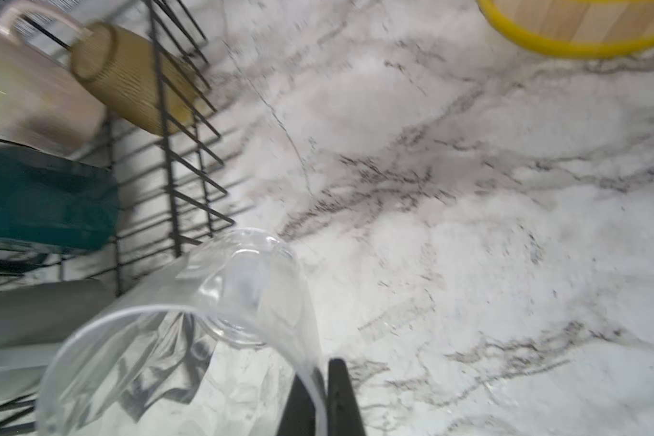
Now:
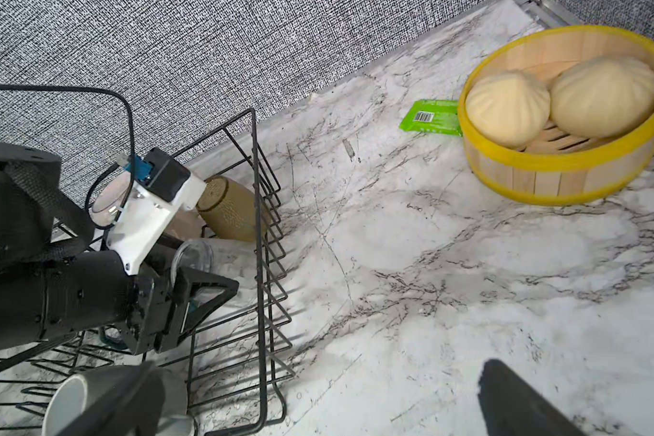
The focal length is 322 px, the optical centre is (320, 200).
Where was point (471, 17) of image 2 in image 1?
out of view
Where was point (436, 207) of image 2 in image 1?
[424, 65]
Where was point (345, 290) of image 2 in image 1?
[303, 181]
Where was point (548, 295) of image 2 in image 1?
[562, 184]
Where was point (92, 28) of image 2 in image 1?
out of view
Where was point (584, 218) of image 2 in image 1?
[627, 78]
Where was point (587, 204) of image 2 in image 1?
[636, 56]
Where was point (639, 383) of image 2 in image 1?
out of view
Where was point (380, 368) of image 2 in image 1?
[347, 273]
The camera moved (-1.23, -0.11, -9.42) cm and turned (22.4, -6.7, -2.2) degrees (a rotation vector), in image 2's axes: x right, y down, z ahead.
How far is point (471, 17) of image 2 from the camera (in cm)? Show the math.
In image 1: out of view, so can't triangulate
Estimated depth ≈ 50.7 cm
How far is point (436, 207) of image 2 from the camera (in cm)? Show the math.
In image 1: (424, 65)
Lens distortion: small, but non-square pixels can throw off triangulation
Estimated depth ≈ 36.4 cm
